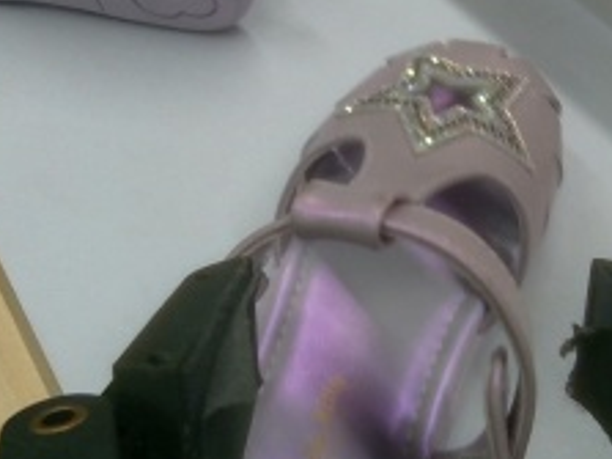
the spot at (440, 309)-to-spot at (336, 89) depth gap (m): 0.12
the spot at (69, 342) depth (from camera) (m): 0.17
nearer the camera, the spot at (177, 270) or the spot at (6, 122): spot at (177, 270)
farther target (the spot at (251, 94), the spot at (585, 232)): spot at (251, 94)
